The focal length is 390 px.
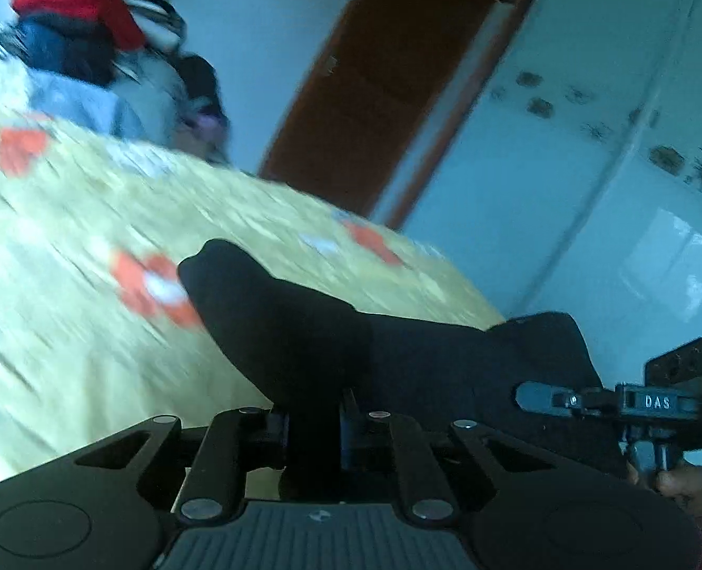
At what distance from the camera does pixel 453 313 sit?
58.3 cm

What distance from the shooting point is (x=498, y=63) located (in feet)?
4.46

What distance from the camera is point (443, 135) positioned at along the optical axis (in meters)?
1.52

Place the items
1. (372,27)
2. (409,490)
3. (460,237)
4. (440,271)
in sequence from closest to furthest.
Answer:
(409,490) → (440,271) → (460,237) → (372,27)

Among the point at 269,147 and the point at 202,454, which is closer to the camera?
the point at 202,454

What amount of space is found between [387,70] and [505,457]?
2.61 m

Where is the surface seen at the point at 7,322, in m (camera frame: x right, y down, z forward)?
(-0.215, 0.021, 0.176)

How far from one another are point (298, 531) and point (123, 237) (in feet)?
1.12

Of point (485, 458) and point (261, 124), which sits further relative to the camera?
point (261, 124)

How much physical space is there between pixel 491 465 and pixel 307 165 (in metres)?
2.53

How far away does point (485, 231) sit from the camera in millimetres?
1274

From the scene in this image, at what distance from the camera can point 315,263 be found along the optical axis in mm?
486

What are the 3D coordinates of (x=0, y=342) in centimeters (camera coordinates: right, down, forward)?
(-20.7, 3.2, 16.1)

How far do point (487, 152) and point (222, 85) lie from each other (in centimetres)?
159.1

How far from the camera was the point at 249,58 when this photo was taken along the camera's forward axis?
2.00 metres

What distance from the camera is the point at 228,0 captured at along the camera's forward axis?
1750mm

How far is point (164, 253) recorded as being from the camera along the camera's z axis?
0.33 meters

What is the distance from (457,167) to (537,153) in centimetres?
39.1

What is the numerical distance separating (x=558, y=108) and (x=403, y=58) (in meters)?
1.50

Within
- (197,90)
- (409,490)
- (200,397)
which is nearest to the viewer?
(409,490)

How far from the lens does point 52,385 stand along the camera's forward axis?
0.17 metres

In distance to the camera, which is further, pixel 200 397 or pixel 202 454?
pixel 200 397

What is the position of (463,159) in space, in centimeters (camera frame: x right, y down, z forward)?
(44.7, -49.4, 145.5)
